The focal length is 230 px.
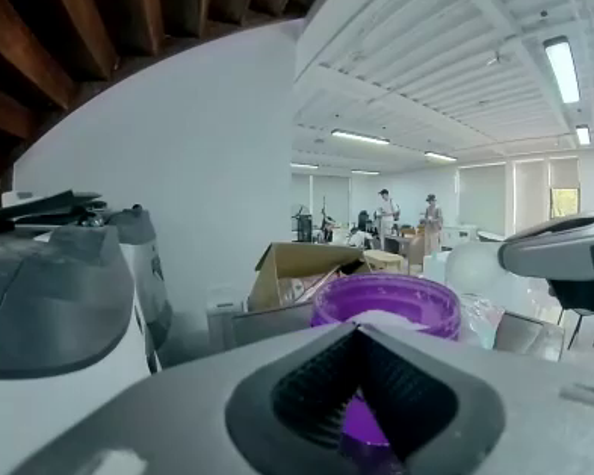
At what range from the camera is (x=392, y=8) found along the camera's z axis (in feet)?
3.504

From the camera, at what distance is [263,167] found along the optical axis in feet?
4.768

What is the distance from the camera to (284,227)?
1.602m

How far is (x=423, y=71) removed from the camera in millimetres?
1770

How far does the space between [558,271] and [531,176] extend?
5721 mm

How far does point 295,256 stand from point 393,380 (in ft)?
3.293

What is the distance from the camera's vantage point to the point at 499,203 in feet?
11.976

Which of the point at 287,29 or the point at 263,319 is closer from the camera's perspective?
the point at 263,319

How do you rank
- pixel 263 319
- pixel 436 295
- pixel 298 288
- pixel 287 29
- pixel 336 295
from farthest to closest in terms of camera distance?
pixel 287 29
pixel 298 288
pixel 263 319
pixel 336 295
pixel 436 295

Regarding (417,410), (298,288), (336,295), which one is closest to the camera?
(417,410)

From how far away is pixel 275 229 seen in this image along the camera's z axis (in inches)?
61.86

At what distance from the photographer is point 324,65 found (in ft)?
6.528

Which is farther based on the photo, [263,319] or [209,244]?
[209,244]

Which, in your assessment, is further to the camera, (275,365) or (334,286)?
(334,286)

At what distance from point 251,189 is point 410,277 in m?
1.287

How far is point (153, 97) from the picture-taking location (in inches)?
42.42

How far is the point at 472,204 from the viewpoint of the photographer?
4.200 m

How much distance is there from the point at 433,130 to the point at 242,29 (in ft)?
11.563

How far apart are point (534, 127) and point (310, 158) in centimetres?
434.8

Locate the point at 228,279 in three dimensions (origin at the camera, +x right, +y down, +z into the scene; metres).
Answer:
(-0.434, 0.264, 1.482)

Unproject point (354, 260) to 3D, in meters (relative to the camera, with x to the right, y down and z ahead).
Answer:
(0.311, 0.134, 1.232)

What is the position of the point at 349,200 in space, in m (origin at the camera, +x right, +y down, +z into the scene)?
(1.211, -0.857, 5.141)

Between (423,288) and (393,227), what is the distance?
464.6cm
